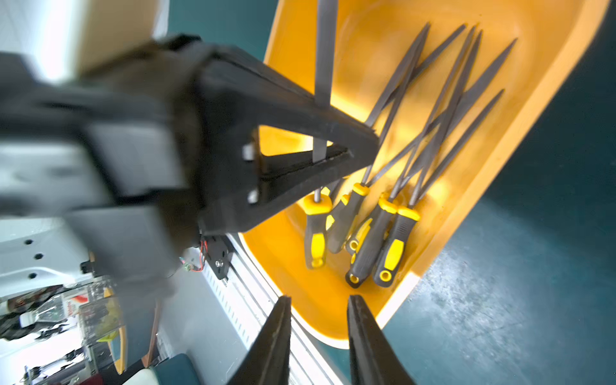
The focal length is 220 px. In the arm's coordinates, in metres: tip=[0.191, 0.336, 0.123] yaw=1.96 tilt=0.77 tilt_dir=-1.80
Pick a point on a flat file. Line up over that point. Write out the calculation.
Flat file: pixel (321, 50)
Where the gripper would land: (385, 254)
Gap right in the image ≈ 0.010 m (measured in the arm's xy plane; from this camera angle, the point appears left of the landing spot)
Gap up in the image ≈ 0.099 m
Image right, in the arm's axes = (cos(yaw), sin(yaw)) = (cos(1.96), sin(1.96)) = (-0.379, 0.925)
Image up, in the arm's axes = (-sin(yaw), cos(yaw)) = (-0.925, -0.379)
Move = gap right × image right + gap up × image up = 0.010 × (-0.379, 0.925) + 0.099 × (-0.925, -0.379) = (-0.095, -0.028) m
New position = tip + move = (0.191, 0.336) + (-0.095, -0.028) = (0.096, 0.308) m
Distance to move = √((-0.095)² + (-0.028)²) = 0.099 m
Lined up already (within 0.02 m)? 0.099 ≥ 0.02, so no
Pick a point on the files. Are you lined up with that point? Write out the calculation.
Files: pixel (367, 243)
Where the gripper would land: (385, 254)
Gap right in the image ≈ -0.015 m
Gap up in the image ≈ 0.005 m
Image right, in the arm's axes = (cos(yaw), sin(yaw)) = (cos(1.96), sin(1.96)) = (-0.379, 0.925)
Image up, in the arm's axes = (-sin(yaw), cos(yaw)) = (-0.925, -0.379)
Move = gap right × image right + gap up × image up = -0.015 × (-0.379, 0.925) + 0.005 × (-0.925, -0.379) = (0.001, -0.016) m
New position = tip + move = (0.191, 0.336) + (0.001, -0.016) = (0.192, 0.320) m
Distance to move = √(0.001² + (-0.016)²) = 0.016 m
Lined up (within 0.02 m)? 0.016 < 0.02, so yes
